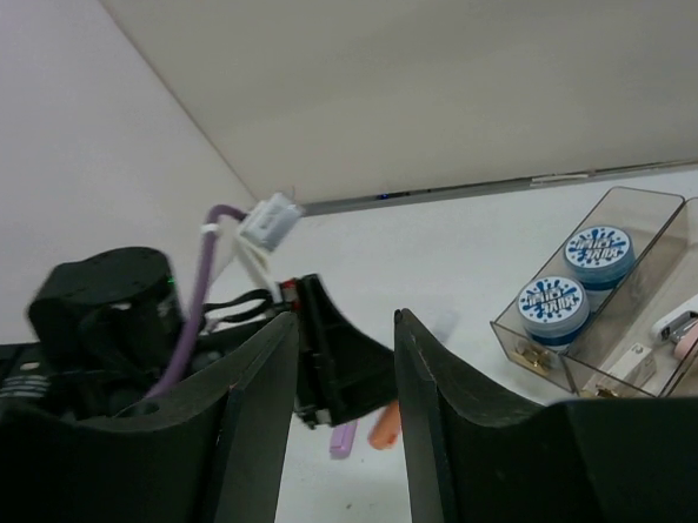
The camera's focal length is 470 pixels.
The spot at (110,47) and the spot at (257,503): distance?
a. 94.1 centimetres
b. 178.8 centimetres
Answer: a.
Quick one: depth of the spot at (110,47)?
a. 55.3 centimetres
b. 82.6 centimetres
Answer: b.
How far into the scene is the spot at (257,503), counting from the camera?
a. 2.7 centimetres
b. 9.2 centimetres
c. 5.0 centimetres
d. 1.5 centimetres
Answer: b.
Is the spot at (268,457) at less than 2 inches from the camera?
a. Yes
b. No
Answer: b.
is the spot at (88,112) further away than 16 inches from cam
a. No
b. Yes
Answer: b.
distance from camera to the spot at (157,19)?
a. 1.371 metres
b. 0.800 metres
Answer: b.
